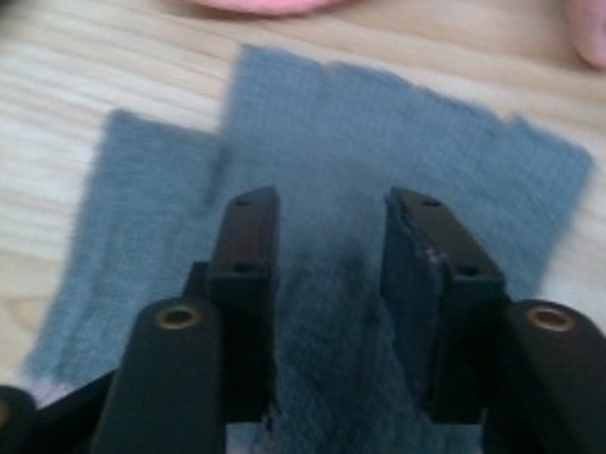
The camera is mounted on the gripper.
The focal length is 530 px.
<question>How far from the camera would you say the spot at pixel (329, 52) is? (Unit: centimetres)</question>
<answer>15.5 cm</answer>
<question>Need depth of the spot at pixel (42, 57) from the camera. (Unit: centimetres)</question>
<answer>15.3 cm</answer>
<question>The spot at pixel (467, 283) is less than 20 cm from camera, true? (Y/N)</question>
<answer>Y</answer>
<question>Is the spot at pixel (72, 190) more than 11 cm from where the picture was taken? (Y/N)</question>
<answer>Y</answer>
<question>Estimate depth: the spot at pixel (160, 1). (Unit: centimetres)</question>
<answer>16.3 cm</answer>
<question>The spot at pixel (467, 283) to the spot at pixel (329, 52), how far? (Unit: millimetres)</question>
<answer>104 mm</answer>
